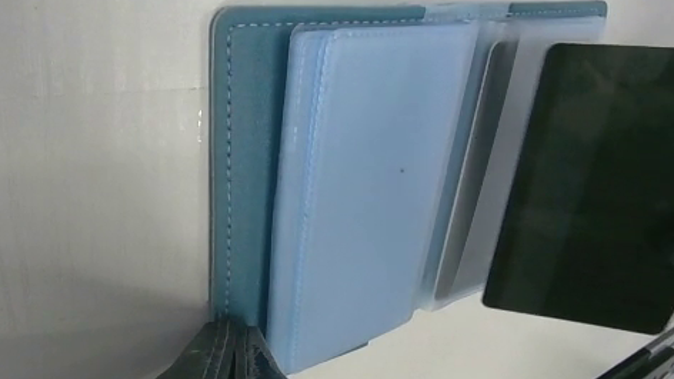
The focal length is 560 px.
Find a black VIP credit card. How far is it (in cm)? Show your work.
Position in the image: (609, 186)
Edges: (578, 320), (649, 47)
Size in pixels = √((649 - 578)² + (320 - 47)²) = 282 px
True size ≈ 8.2 cm
Depth = focal length · true size / size in pixels = 560 · 8.2 / 282 = 16.3 cm
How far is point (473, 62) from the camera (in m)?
0.153
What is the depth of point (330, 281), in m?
0.154
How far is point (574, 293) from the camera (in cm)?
17.8
